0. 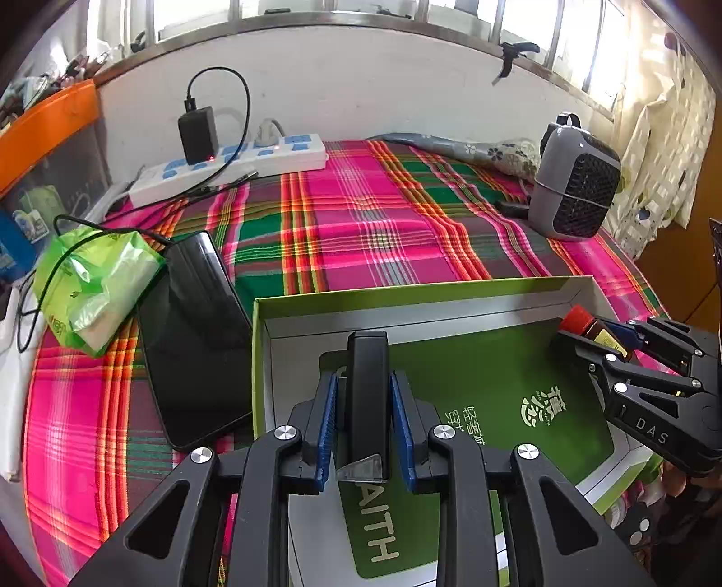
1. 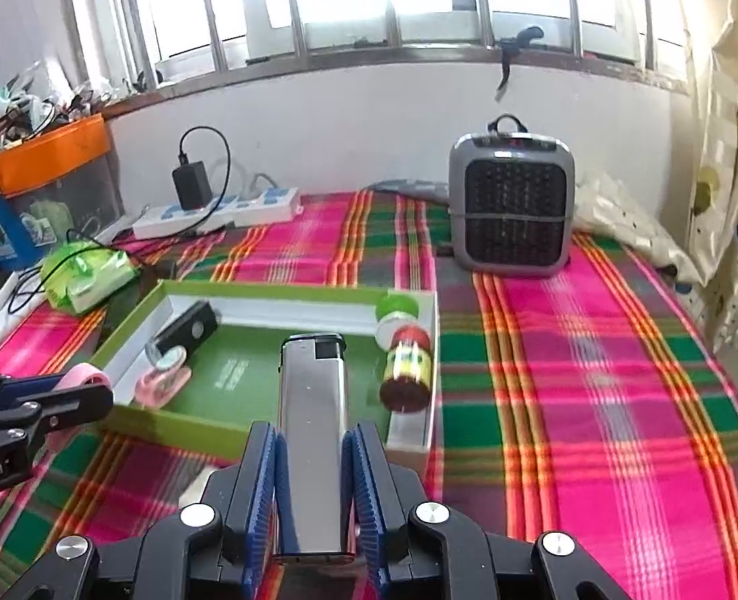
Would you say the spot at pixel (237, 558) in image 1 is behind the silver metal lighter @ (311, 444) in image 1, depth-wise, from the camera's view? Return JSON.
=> {"estimate": false}
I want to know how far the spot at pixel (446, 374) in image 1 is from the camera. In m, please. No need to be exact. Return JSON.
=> {"estimate_m": 0.28}
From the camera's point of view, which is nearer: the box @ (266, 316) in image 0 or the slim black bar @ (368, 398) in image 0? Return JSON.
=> {"estimate": "slim black bar"}
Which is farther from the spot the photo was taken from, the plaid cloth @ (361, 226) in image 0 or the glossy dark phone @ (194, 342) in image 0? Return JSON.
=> {"estimate": "plaid cloth"}
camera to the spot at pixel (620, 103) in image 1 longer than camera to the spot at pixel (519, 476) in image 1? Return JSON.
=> {"estimate": true}
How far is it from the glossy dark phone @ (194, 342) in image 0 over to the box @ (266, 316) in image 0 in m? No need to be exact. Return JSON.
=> {"estimate_m": 0.05}
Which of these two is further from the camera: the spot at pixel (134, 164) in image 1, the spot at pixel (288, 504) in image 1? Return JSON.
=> {"estimate": "spot at pixel (134, 164) in image 1"}
